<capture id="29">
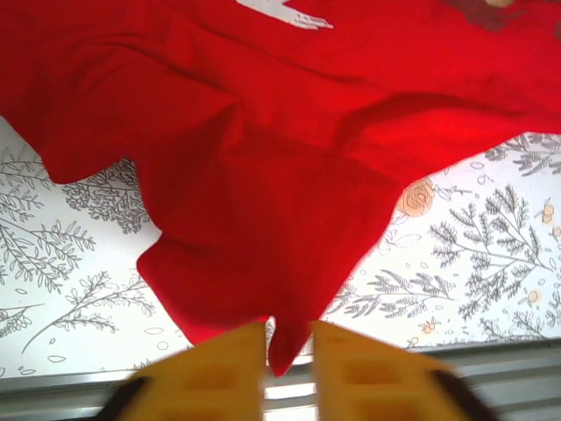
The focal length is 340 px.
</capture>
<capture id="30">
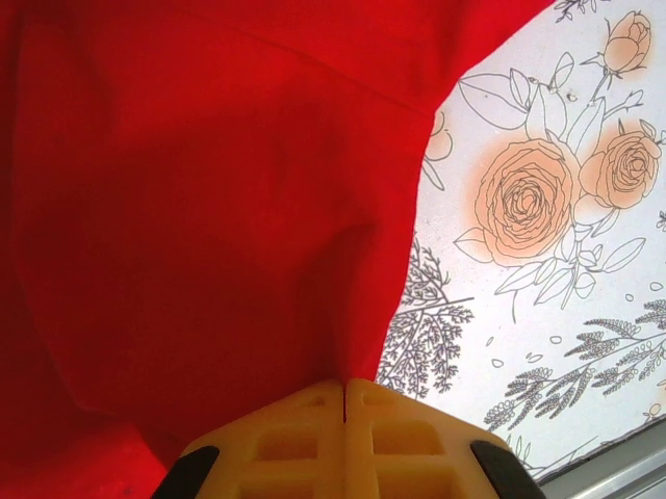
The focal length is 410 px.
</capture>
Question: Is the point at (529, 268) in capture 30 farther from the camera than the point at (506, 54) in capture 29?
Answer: no

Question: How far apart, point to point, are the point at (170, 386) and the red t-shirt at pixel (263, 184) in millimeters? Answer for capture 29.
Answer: about 145 mm

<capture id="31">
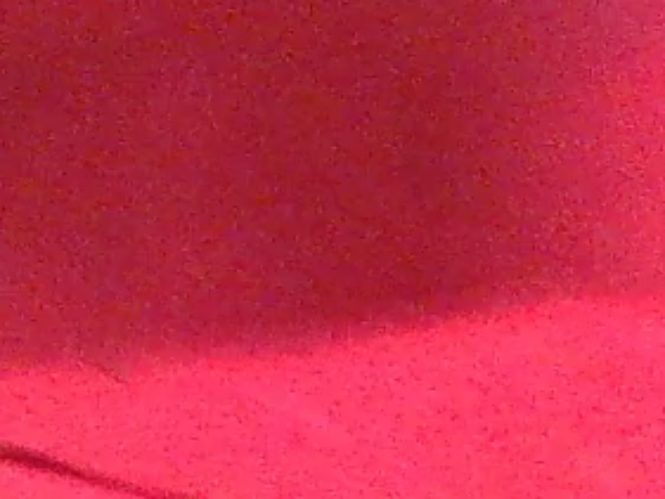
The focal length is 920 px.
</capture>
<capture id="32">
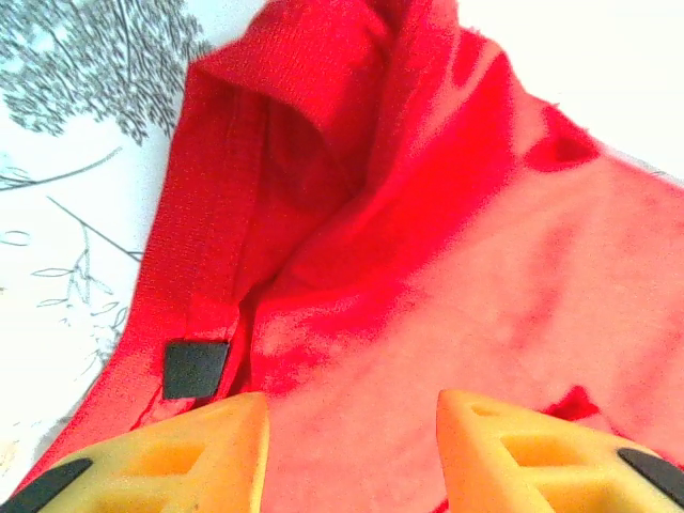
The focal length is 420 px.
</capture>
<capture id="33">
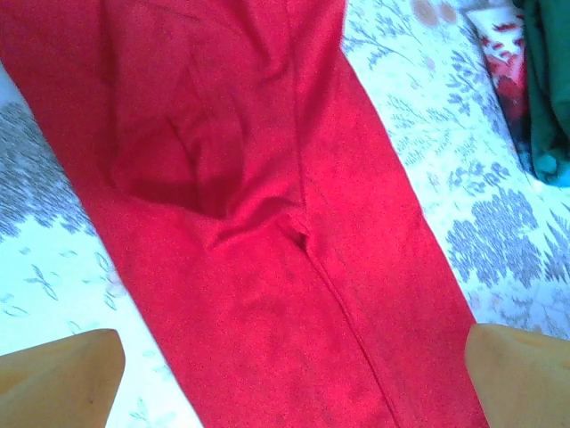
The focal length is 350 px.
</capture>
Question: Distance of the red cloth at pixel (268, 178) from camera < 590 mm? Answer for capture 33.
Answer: yes

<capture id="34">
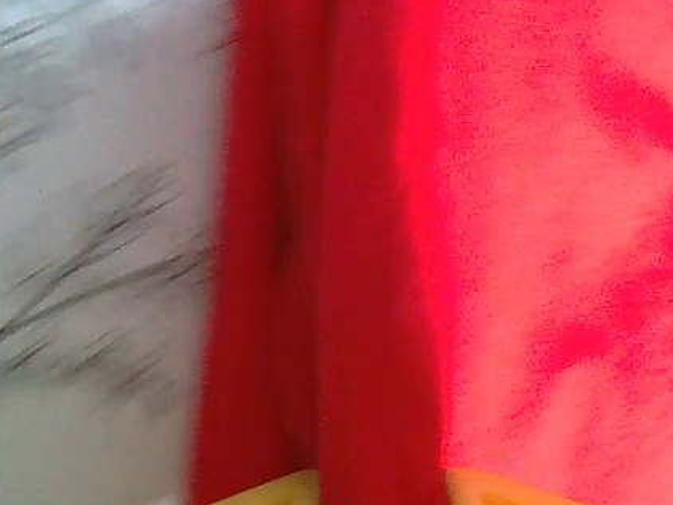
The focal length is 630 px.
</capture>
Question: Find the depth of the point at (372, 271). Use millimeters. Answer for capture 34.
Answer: about 92 mm

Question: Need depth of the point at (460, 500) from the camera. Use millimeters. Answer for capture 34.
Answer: about 78 mm

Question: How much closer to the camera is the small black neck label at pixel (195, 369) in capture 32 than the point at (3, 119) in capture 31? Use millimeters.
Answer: 25 mm

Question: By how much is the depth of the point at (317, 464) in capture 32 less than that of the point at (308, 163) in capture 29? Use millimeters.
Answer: 72 mm

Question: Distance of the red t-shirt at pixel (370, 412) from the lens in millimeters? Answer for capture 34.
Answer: about 88 mm

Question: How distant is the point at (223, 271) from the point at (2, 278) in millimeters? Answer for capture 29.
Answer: about 121 mm

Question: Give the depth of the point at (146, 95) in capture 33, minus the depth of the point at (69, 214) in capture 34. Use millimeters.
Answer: 131 mm

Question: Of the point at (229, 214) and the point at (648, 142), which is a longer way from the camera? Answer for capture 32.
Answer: the point at (648, 142)

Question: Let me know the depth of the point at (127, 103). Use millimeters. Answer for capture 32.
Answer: about 113 mm

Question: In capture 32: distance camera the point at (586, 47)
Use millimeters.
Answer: about 161 mm

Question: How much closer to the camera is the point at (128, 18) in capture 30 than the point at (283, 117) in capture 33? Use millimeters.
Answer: 176 mm

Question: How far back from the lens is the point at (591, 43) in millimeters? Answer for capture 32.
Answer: about 161 mm

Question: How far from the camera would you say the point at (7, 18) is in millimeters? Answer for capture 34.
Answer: about 82 mm

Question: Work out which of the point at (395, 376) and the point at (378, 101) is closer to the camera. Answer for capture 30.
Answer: the point at (378, 101)

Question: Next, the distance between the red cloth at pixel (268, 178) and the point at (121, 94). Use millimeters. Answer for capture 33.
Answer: about 106 mm

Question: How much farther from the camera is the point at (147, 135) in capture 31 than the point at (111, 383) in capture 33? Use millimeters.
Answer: 53 mm

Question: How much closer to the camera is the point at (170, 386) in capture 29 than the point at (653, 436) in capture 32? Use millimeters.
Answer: 118 mm

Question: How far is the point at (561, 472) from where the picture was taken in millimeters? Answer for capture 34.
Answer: about 150 mm

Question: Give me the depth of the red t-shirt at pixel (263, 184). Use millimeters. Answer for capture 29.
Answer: about 198 mm

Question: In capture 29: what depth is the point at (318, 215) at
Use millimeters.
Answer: about 210 mm

